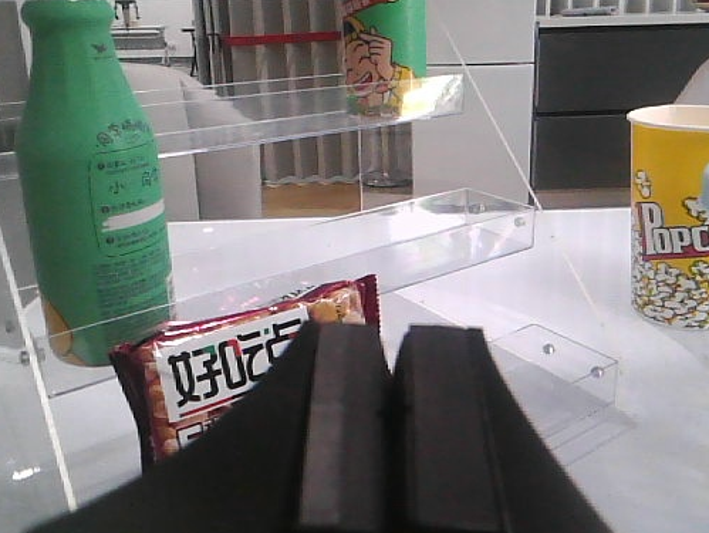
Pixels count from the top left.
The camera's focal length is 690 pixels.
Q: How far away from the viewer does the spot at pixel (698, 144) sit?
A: Somewhere near 20.4 inches.
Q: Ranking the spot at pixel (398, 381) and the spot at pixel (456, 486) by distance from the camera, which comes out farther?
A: The more distant is the spot at pixel (398, 381).
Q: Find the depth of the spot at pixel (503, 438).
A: I'd estimate 3.3 inches.
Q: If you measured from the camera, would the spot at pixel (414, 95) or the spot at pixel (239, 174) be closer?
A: The spot at pixel (414, 95) sits closer.
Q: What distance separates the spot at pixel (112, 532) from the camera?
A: It's about 2.5 inches away.
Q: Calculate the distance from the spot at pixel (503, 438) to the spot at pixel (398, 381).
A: I get 0.8 inches.
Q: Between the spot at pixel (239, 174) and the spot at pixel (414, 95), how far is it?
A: Close to 38.3 inches.
